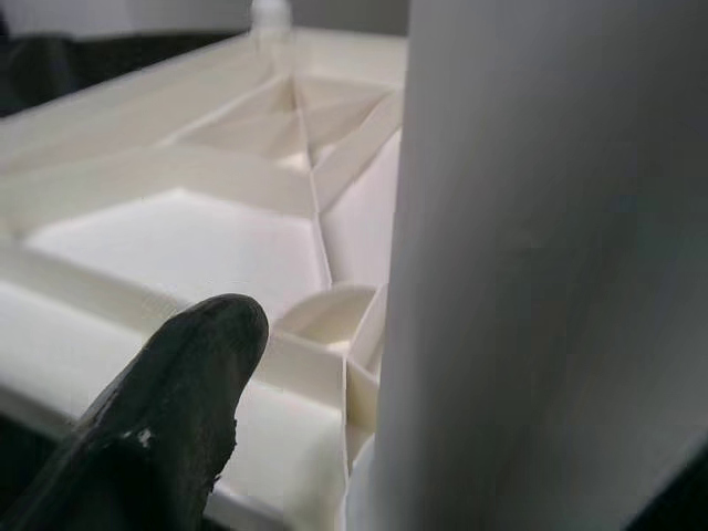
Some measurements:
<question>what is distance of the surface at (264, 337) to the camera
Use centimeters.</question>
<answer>9.6</answer>
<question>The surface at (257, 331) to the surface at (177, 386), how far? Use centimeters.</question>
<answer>3.0</answer>
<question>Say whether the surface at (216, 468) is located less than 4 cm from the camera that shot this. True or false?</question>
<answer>false</answer>
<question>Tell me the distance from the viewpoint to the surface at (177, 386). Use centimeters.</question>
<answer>6.2</answer>
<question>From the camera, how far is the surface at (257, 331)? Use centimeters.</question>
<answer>9.1</answer>
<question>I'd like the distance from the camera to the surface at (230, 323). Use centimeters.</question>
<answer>8.0</answer>
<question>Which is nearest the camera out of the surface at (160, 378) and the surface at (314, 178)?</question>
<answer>surface at (160, 378)</answer>
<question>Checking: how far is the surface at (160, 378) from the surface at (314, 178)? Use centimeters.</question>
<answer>17.2</answer>
